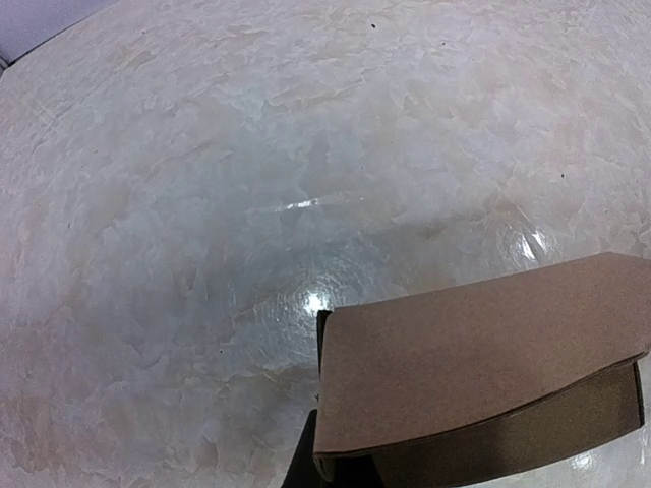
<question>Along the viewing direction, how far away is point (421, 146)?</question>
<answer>I'd say 0.240 meters.</answer>
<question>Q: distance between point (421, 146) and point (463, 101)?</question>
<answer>Looks like 0.059 meters.</answer>
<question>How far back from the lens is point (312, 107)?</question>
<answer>The depth is 0.261 meters.</answer>
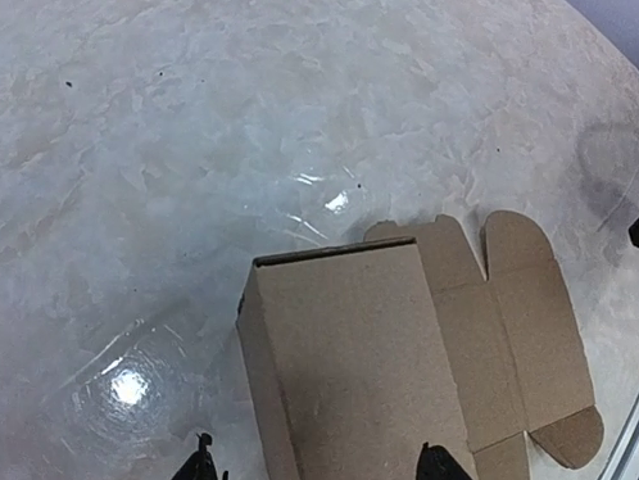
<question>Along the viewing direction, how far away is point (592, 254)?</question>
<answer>I'd say 0.314 meters.</answer>
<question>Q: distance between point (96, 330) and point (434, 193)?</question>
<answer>Looks like 0.226 meters.</answer>
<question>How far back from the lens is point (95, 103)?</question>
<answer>The depth is 0.268 meters.</answer>
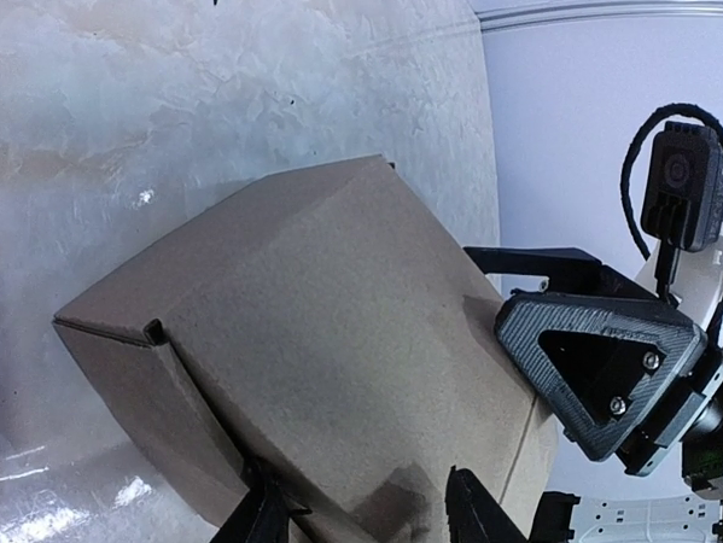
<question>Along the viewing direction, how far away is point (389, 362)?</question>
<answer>I'd say 0.109 meters.</answer>
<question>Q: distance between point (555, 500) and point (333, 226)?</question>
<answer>Looks like 0.556 meters.</answer>
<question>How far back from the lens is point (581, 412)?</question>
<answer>The depth is 0.138 meters.</answer>
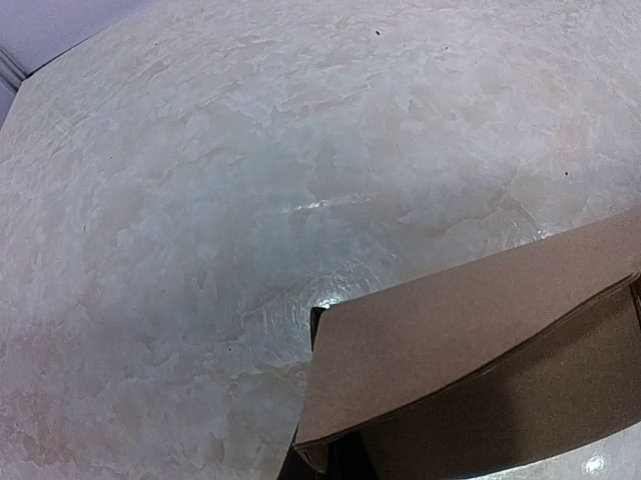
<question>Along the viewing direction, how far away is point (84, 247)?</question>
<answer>I'd say 0.260 meters.</answer>
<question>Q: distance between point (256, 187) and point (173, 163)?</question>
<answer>Looks like 0.084 meters.</answer>
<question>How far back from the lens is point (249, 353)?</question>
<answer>The depth is 0.208 meters.</answer>
